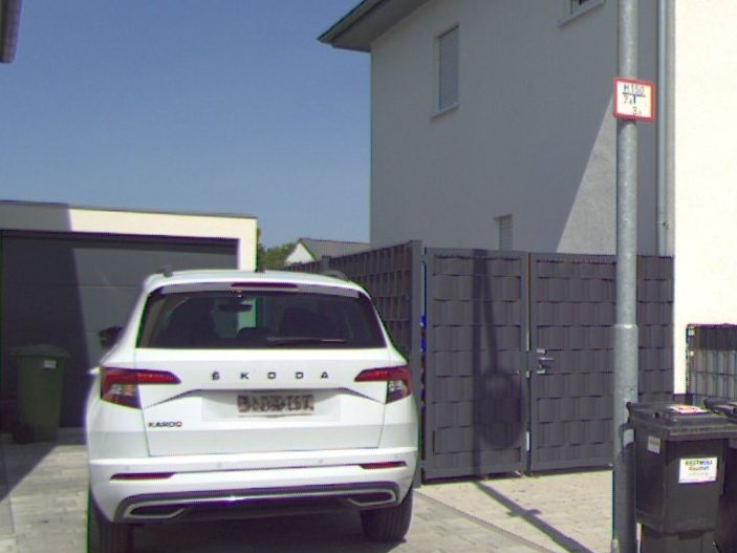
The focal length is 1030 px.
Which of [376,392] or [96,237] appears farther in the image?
[96,237]

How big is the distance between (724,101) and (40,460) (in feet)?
22.6

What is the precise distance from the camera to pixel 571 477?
8347mm

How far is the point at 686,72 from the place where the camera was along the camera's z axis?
933 cm

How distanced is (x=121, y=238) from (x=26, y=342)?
2.17 meters

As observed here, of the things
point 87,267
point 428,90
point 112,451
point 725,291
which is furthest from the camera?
point 428,90

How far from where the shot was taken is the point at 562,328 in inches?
353

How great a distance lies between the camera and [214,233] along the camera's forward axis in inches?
540

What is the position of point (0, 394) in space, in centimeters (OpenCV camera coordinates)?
(-391, 126, 1266)

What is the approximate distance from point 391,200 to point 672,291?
766 cm

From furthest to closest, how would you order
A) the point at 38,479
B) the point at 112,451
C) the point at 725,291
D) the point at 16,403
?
1. the point at 16,403
2. the point at 725,291
3. the point at 38,479
4. the point at 112,451

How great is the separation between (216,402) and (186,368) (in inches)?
10.6

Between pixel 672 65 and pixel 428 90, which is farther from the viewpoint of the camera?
pixel 428 90

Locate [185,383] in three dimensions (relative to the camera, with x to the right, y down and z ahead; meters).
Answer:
(-0.90, 0.53, 5.67)

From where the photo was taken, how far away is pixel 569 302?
29.4 feet

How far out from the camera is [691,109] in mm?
9315

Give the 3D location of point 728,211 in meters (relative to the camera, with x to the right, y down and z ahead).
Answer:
(3.40, -0.61, 9.42)

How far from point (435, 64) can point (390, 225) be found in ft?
8.72

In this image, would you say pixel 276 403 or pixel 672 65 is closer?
pixel 276 403

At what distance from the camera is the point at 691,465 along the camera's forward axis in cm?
483

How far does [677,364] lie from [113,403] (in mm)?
5399

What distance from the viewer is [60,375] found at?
1323 centimetres

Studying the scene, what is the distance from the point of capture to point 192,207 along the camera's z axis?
44.4 feet
